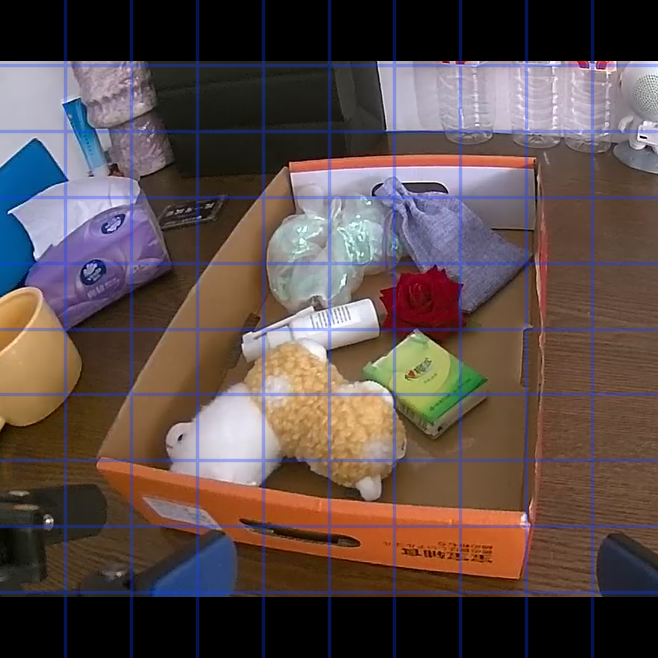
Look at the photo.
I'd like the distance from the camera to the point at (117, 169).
78.1 centimetres
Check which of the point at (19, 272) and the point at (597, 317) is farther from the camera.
the point at (19, 272)
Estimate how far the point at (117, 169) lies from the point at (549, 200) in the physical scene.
61.1 centimetres
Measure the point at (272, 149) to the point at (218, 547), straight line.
57.8 centimetres
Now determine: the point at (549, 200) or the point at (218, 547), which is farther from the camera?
the point at (549, 200)
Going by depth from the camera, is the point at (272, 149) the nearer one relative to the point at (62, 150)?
yep
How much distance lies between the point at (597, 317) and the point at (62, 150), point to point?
93.2 centimetres
